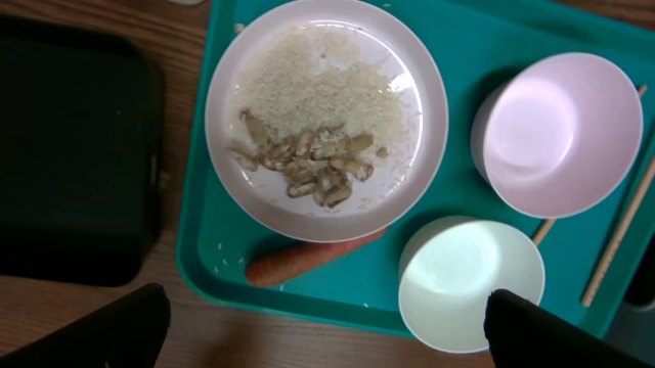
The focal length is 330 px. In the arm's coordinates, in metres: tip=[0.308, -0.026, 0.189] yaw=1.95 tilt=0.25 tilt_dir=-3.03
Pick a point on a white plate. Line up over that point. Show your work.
White plate: pixel (385, 195)
Going straight down, the gripper lands at: (312, 179)
Error right in the picture ≈ 0.062 m
Error up in the picture ≈ -0.015 m
Picture right, in the arm's axes = (cos(yaw), sin(yaw)) = (cos(1.95), sin(1.95)) = (-0.370, 0.929)
Picture up, in the arm's axes = (-sin(yaw), cos(yaw)) = (-0.929, -0.370)
Move = error right × picture right + error up × picture up = 0.062 × (-0.370, 0.929) + (-0.015) × (-0.929, -0.370) = (-0.009, 0.063) m
Goal = tip + move = (0.308, -0.026) + (-0.009, 0.063) = (0.299, 0.037) m
Length of the move = √((-0.009)² + 0.063²) = 0.064 m
Lined up already (within 0.02 m)? 0.064 ≥ 0.02, so no
